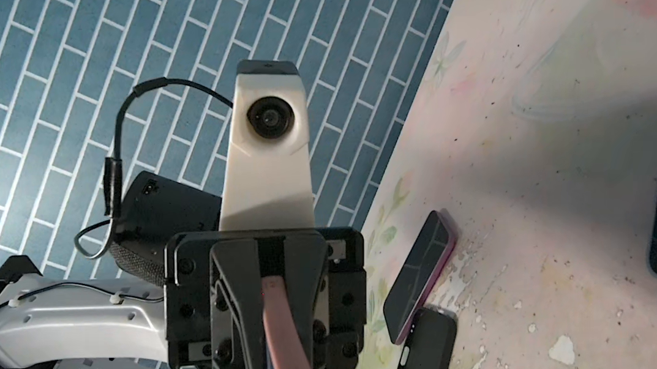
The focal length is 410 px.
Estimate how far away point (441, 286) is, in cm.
44.8
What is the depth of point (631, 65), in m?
0.315
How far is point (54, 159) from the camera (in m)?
0.706
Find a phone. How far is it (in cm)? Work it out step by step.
Position in the image: (431, 251)
Edges: (389, 332), (447, 219)
Size in the image = √((447 − 389)² + (332 − 219)²) = 127 px
Actual size ≈ 15.0 cm
Distance from the camera = focal length × actual size / size in the image = 410 × 15.0 / 127 = 48.4 cm
